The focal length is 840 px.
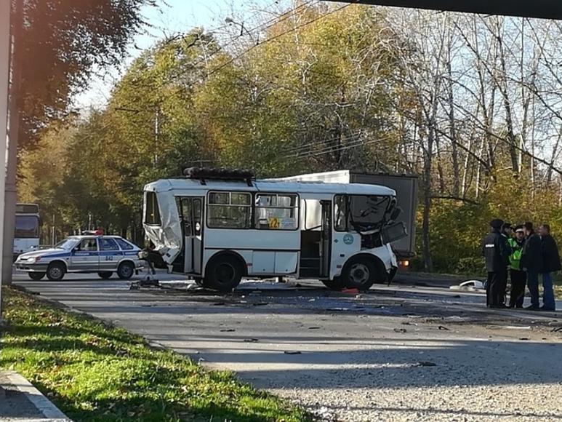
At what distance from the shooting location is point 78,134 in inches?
2447

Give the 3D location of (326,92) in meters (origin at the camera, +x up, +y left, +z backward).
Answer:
(5.75, -2.18, -40.47)

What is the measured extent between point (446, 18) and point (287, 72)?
830 cm

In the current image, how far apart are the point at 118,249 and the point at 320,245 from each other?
1050 cm

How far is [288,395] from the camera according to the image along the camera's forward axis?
839 cm

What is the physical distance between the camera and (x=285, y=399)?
8.09 meters

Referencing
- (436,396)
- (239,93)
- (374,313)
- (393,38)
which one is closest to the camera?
(436,396)

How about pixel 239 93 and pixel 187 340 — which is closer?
pixel 187 340

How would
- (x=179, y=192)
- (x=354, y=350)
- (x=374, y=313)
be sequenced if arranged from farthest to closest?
(x=179, y=192) > (x=374, y=313) > (x=354, y=350)

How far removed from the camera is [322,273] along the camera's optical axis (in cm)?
2255

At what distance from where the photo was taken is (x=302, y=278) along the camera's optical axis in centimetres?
2271

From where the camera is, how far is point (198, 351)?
1132cm

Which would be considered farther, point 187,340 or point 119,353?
point 187,340

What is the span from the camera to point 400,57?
3670cm

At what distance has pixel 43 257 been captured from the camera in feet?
95.8

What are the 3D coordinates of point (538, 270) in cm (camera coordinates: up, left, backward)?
(-126, -548, -1788)

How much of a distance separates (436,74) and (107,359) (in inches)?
1183

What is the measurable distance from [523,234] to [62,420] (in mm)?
14614

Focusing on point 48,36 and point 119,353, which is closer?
point 119,353

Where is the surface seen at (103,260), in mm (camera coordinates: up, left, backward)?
(-1766, 6384, -29974)

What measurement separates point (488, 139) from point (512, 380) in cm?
3405

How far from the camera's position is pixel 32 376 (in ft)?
25.8

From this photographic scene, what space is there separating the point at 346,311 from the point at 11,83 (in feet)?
26.3
